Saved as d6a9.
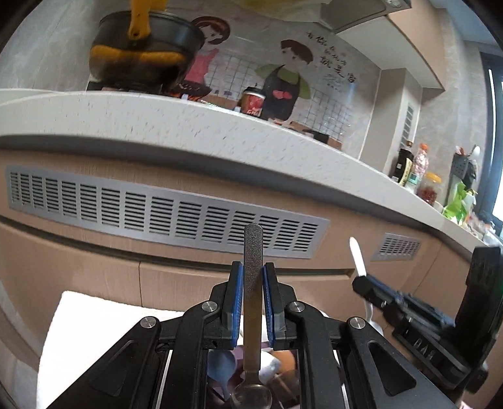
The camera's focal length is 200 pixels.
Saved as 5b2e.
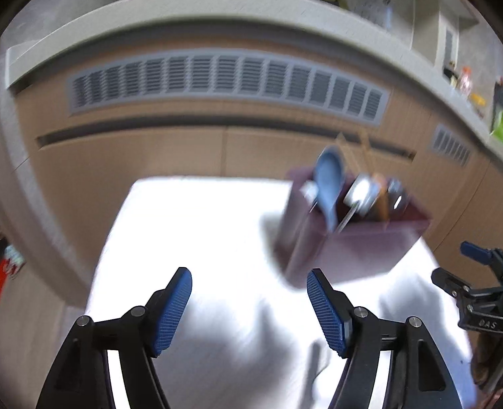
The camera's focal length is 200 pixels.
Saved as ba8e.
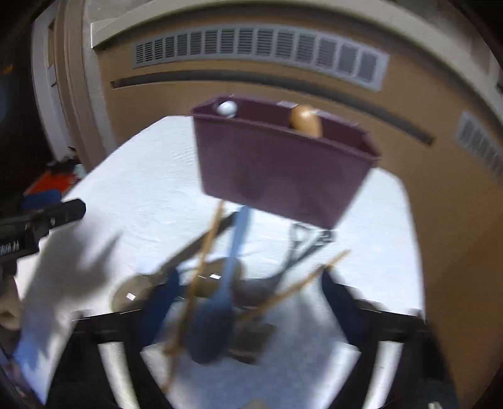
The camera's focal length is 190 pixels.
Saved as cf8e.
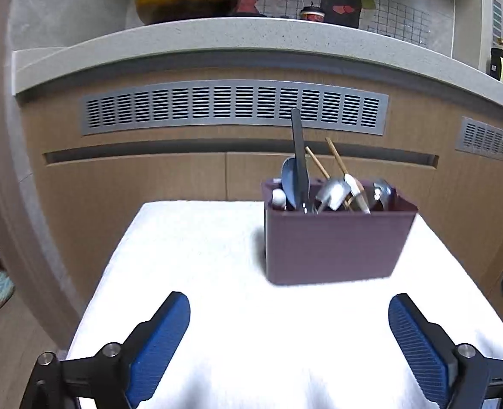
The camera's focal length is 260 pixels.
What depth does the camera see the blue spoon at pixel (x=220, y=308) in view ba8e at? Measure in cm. around 14.7cm
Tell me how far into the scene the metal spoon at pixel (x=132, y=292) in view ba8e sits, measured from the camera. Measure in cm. around 13.5cm
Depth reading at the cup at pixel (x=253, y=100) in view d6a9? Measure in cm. around 66.0cm
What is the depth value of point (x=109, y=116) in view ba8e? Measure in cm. around 50.4cm
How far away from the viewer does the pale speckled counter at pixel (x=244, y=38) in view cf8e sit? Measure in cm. around 35.9cm
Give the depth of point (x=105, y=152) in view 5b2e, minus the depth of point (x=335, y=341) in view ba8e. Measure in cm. 17.5cm
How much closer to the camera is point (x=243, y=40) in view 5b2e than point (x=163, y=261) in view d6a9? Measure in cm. 5.9cm
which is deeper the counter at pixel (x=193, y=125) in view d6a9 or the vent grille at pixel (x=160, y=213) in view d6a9 the vent grille
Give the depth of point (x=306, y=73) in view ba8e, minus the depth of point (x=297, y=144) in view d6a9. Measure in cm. 3.7cm
